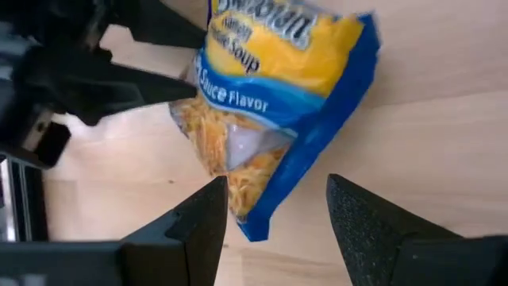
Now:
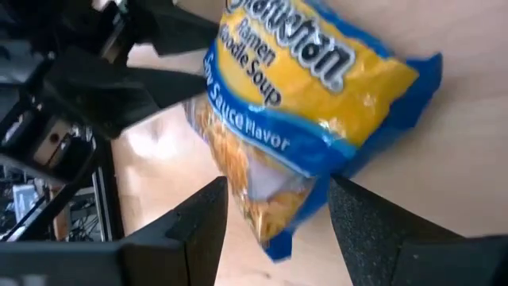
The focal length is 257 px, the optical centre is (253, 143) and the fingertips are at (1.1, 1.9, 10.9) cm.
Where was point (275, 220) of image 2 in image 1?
[251, 187]
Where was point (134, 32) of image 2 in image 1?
[114, 16]
